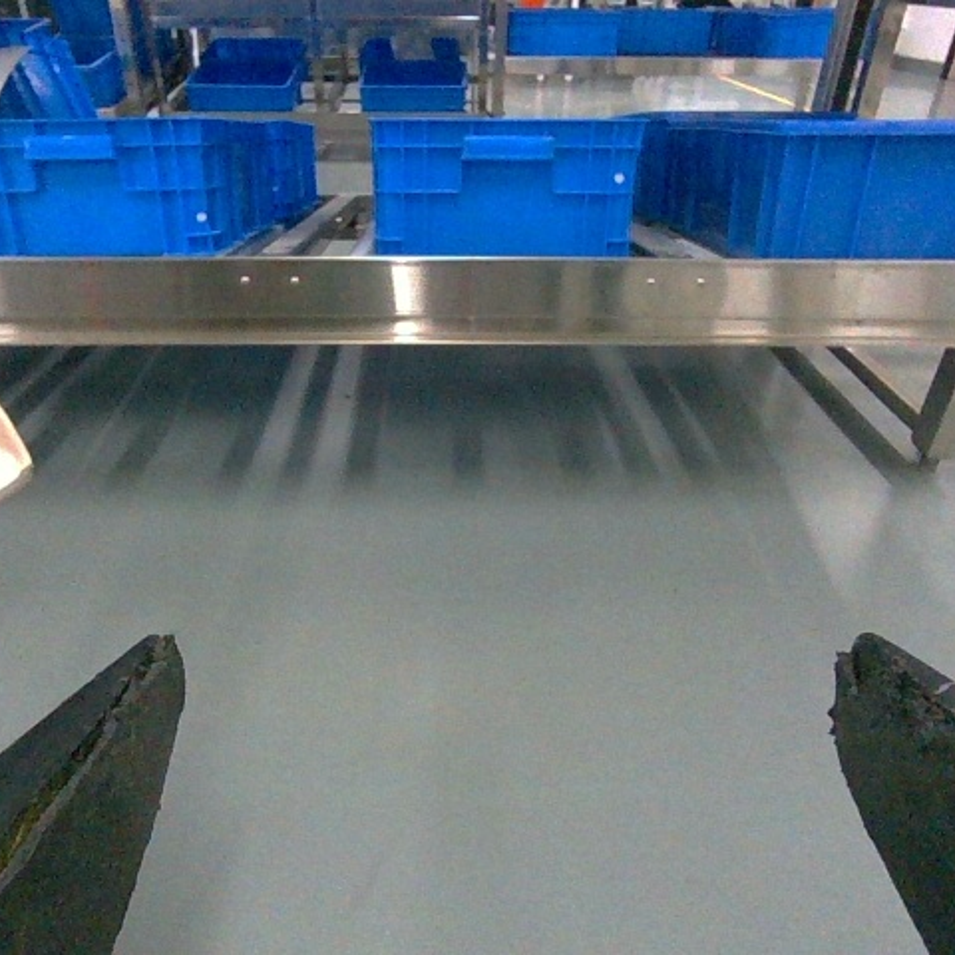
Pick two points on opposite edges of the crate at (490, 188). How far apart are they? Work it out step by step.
Physical size ≈ 29.4 cm
Opposite edges: (377, 188), (631, 188)
Size in the image = 631 - 377 = 254 px
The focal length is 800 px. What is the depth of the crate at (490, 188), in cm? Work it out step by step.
Depth = focal length × physical size / size in the image = 800 × 29.4 / 254 = 92.6 cm
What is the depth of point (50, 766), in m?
0.07
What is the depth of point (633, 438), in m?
1.28
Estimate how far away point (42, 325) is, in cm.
93.1
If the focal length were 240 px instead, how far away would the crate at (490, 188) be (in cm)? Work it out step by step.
Depth = focal length × physical size / size in the image = 240 × 29.4 / 254 = 27.8 cm
